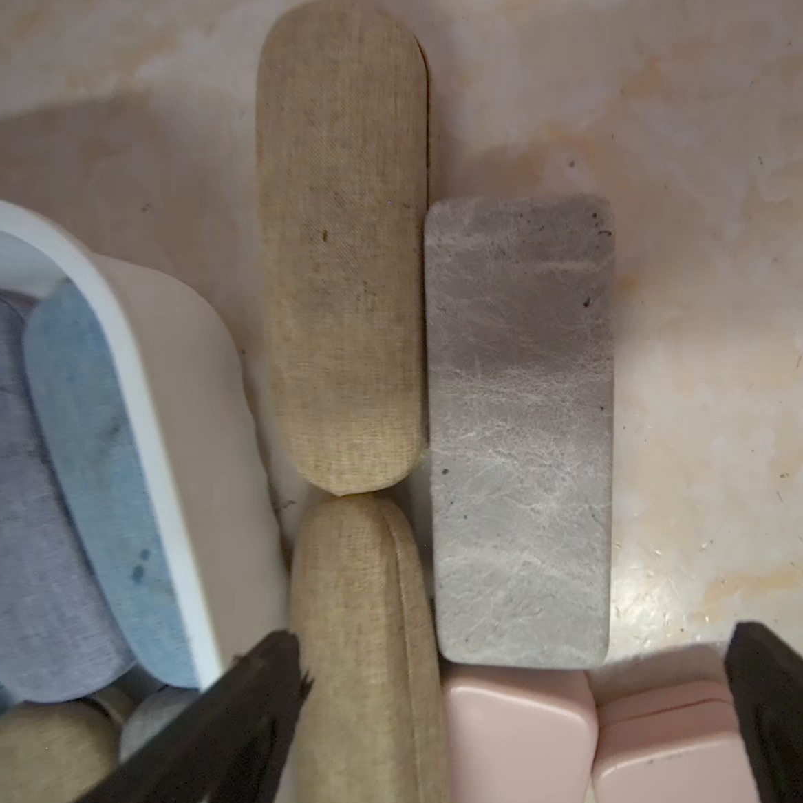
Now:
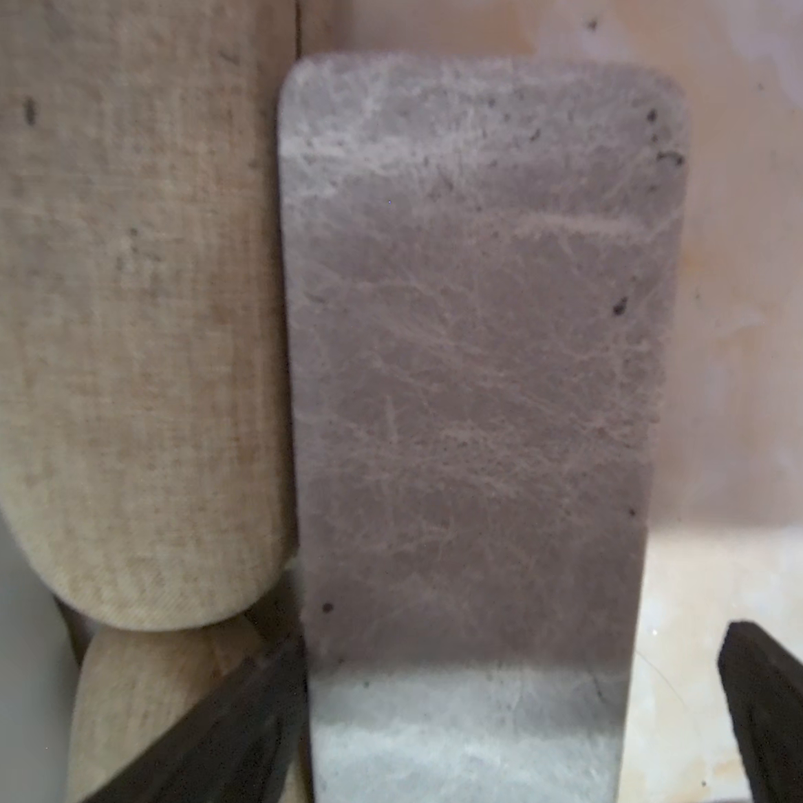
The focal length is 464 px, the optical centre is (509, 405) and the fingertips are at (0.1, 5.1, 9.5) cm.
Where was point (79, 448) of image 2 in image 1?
[331, 386]
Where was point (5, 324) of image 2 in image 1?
[303, 329]
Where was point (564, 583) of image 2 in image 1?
[569, 450]
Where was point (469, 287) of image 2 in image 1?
[513, 298]
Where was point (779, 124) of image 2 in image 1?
[678, 205]
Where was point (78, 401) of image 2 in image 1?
[333, 363]
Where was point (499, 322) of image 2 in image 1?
[529, 314]
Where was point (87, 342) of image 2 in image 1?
[340, 334]
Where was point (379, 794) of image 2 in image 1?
[472, 588]
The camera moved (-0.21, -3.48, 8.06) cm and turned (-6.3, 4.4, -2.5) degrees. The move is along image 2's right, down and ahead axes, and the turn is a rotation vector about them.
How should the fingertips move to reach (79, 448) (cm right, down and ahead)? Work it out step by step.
Match in image 1: (331, 386)
Lens distortion: small
Corrected for the turn = (331, 386) rotated by (6.3, -4.4, 2.5) degrees = (289, 324)
Shift in x = 289 − 79 = 210 px
Pixels from centre = 289 − 509 = -220 px
Depth = (focal length × move right − pixels from centre × move ahead) ÷ shift = (464 × (-0.21) − (-220) × 8.06) ÷ 210 = (-97.44 − (-1773.2)) ÷ 210 = 1675.76 ÷ 210 = 8.0 cm
Right of the camera = (x − centre x) × depth ÷ focal length = (79 − 509) × 8.0 ÷ 464 = -7.4 cm
Down from the camera = (y − centre y) × depth ÷ focal length = (448 − 405) × 8.0 ÷ 464 = 0.7 cm
Offset = (right, down, depth) − fingertips = (-7.4, 0.7, 8.0) − (0.1, 5.1, 9.5) = (-7.5, -4.4, -1.5) cm
Between the fingers? no
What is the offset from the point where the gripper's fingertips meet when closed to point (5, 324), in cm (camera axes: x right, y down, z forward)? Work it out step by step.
Match in image 1: (303, 329)
Lens distortion: small
Corrected for the turn = (303, 329) rotated by (6.3, -4.4, 2.5) degrees = (258, 261)
Shift in x = 258 − 5 = 253 px
Pixels from centre = 258 − 509 = -251 px
Depth = (focal length × move right − pixels from centre × move ahead) ÷ shift = (464 × (-0.21) − (-251) × 8.06) ÷ 253 = (-97.44 − (-2023.06)) ÷ 253 = 1925.62 ÷ 253 = 7.6 cm
Right of the camera = (x − centre x) × depth ÷ focal length = (5 − 509) × 7.6 ÷ 464 = -8.3 cm
Down from the camera = (y − centre y) × depth ÷ focal length = (324 − 405) × 7.6 ÷ 464 = -1.3 cm
Offset = (right, down, depth) − fingertips = (-8.3, -1.3, 7.6) − (0.1, 5.1, 9.5) = (-8.4, -6.4, -1.9) cm
Between the fingers? no
